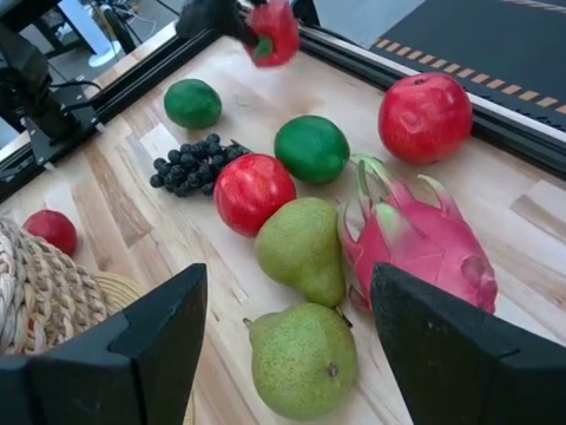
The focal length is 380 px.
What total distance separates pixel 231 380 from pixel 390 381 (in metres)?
0.132

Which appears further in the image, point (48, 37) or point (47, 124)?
point (48, 37)

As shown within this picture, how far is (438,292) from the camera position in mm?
88

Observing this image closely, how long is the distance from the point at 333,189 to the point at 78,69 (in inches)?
123.45

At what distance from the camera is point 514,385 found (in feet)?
0.186

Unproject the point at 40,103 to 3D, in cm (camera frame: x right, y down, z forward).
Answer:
(-37.7, -17.0, 56.6)

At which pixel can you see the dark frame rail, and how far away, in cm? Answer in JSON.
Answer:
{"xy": [487, 112], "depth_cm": 38.1}

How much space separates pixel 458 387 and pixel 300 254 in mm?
243

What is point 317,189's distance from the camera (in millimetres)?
413

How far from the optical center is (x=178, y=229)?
44.8cm

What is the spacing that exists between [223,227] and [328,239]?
0.153 metres

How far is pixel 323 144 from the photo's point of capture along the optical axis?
37.8 cm

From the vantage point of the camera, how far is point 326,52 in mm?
524

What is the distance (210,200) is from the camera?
18.04 inches

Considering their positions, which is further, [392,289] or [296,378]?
[296,378]

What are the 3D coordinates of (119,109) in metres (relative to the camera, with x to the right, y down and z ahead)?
(-0.285, -0.180, 0.648)

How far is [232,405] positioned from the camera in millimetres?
317

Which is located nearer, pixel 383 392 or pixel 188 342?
pixel 188 342

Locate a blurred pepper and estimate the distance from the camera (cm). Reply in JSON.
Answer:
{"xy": [272, 28], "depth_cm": 48.2}

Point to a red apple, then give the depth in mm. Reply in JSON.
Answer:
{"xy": [425, 116], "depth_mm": 340}

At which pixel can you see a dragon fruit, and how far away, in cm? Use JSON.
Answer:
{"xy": [416, 241], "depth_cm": 25.2}
